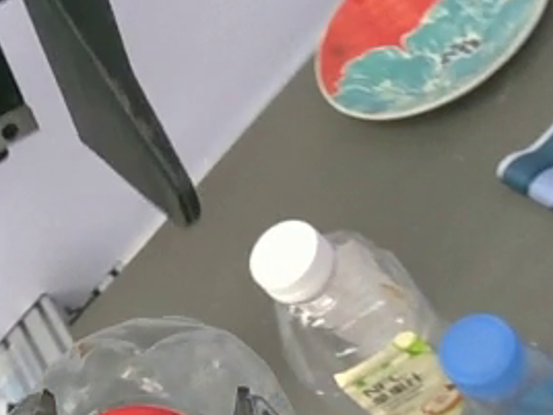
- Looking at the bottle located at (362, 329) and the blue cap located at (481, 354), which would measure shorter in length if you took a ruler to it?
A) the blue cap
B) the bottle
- A
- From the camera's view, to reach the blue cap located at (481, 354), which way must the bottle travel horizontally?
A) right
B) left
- A
